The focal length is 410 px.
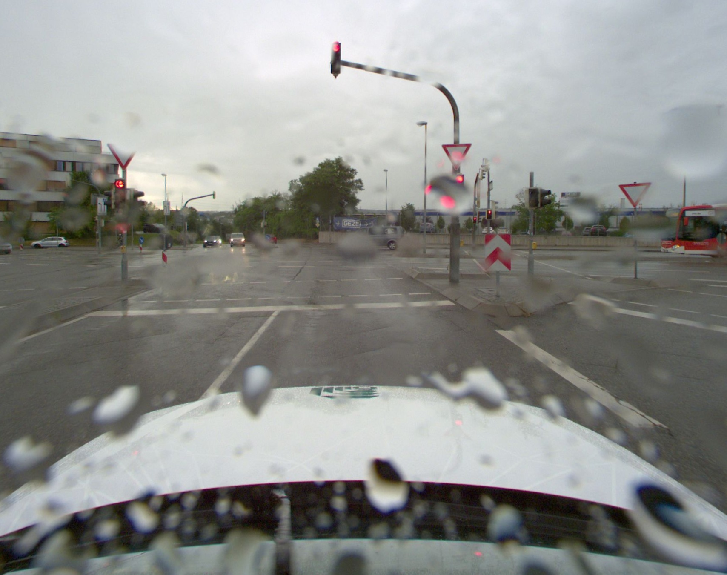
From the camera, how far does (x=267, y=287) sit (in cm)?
1127

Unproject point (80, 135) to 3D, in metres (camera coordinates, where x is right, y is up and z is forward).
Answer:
(-7.54, 3.95, 10.03)

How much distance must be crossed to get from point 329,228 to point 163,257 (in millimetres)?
40301

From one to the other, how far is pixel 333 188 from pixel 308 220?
1115 cm

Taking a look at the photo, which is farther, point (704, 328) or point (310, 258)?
point (310, 258)

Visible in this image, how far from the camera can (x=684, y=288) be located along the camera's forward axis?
12.2 metres

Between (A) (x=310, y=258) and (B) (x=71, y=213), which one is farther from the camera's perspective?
(B) (x=71, y=213)

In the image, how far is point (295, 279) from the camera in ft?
42.4

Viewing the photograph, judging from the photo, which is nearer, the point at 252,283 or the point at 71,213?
the point at 252,283

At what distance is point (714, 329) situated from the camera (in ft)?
23.4

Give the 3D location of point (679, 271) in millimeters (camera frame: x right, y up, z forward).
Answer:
(12454, 743, 17315)

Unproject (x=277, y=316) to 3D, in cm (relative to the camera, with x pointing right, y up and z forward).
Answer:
(-155, -48, 734)

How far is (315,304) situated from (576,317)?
4.80 meters

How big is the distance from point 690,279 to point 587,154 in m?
5.50

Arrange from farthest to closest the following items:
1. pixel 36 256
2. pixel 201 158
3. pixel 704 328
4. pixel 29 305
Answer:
pixel 36 256
pixel 201 158
pixel 29 305
pixel 704 328

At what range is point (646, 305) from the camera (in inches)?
355

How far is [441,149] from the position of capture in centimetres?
1165

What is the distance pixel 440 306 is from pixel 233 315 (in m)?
4.12

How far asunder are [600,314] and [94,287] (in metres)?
12.5

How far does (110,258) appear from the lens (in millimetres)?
33300

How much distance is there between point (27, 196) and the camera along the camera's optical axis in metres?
58.2

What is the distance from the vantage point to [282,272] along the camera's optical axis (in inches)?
606

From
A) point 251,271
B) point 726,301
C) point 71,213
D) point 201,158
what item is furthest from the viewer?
point 71,213
